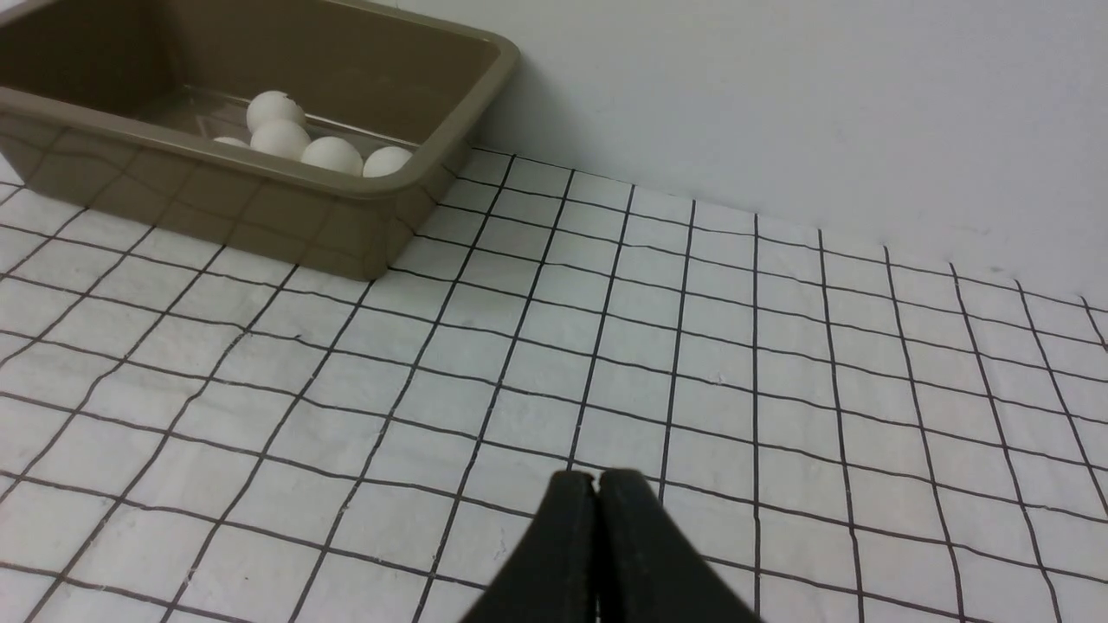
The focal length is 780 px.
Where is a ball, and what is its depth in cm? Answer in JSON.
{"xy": [271, 106], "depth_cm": 54.6}
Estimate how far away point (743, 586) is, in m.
0.361
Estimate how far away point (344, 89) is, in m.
0.591
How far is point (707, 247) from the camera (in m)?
0.560
